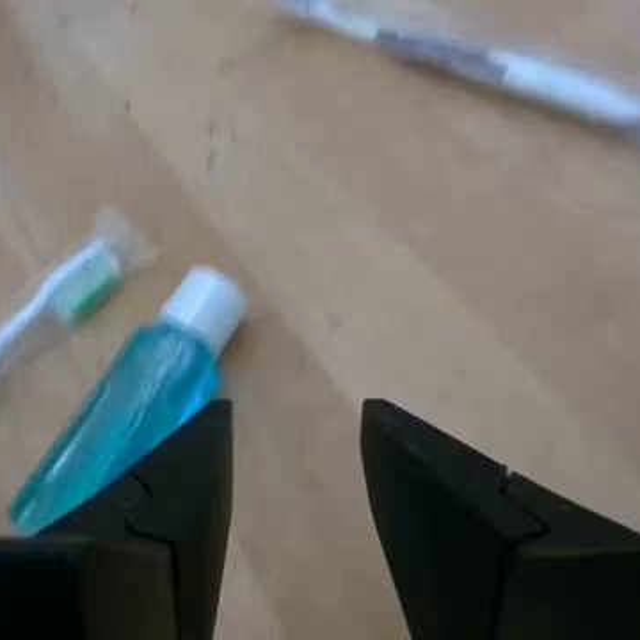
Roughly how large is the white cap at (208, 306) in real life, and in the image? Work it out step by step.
Physical span ≈ 2.2 cm
Edges: (179, 287), (237, 325)
Apparent span = √((237 - 179)² + (325 - 287)²) = 69 px
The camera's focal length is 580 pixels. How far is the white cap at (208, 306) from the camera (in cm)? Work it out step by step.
Distance = focal length · physical span / apparent span = 580 · 2.2 / 69 = 18.5 cm
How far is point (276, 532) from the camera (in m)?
0.153
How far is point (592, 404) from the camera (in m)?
0.150
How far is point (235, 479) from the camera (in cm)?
16.3
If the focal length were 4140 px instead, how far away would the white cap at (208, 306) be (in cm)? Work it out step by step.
Distance = focal length · physical span / apparent span = 4140 · 2.2 / 69 = 132.0 cm
